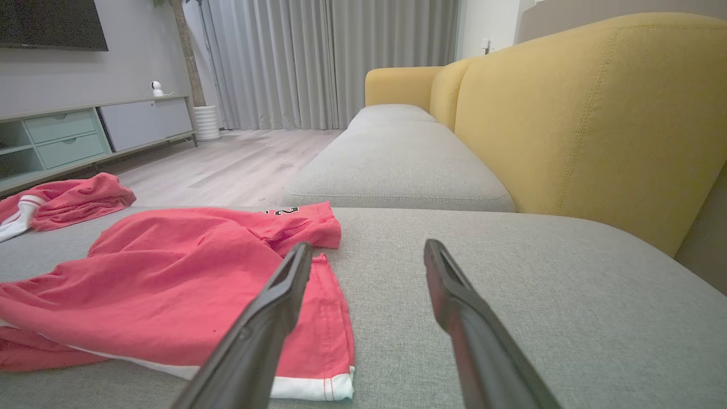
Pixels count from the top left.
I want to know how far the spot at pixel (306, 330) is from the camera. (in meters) approx. 0.20 metres
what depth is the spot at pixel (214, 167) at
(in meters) approx. 2.15 metres
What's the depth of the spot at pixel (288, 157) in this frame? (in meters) approx. 2.41 metres
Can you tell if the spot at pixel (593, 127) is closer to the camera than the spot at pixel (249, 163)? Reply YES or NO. YES
